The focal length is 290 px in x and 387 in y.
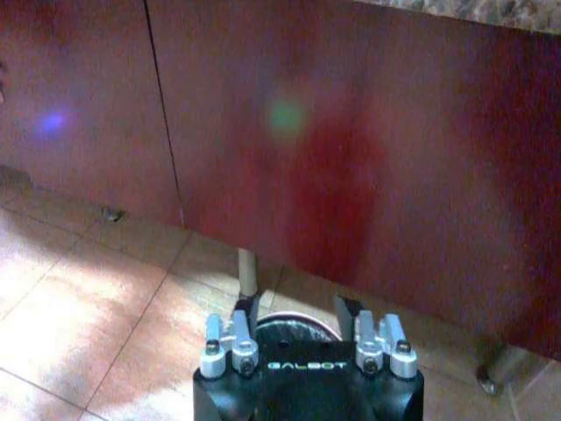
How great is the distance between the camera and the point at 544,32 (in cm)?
27.9

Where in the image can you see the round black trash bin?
[294, 329]
